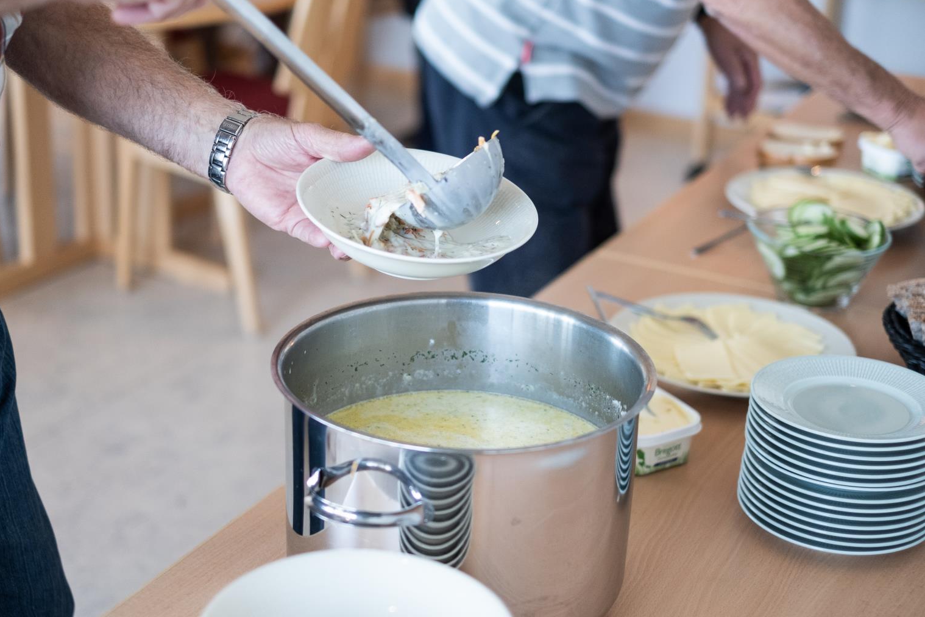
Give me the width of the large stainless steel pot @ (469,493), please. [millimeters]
The large stainless steel pot @ (469,493) measures 326 millimeters across.
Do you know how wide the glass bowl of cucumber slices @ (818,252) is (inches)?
The glass bowl of cucumber slices @ (818,252) measures 6 inches across.
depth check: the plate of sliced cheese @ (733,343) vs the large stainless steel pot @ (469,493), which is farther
Of the plate of sliced cheese @ (733,343) and the large stainless steel pot @ (469,493), the one farther from the camera is the plate of sliced cheese.
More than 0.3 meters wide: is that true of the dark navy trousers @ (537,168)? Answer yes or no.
Yes.
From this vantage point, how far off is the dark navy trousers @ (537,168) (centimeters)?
The camera is separated from the dark navy trousers @ (537,168) by 247 centimeters.
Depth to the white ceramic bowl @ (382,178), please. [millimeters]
Along the camera's viewing axis, the white ceramic bowl @ (382,178) is 1681 millimeters out.
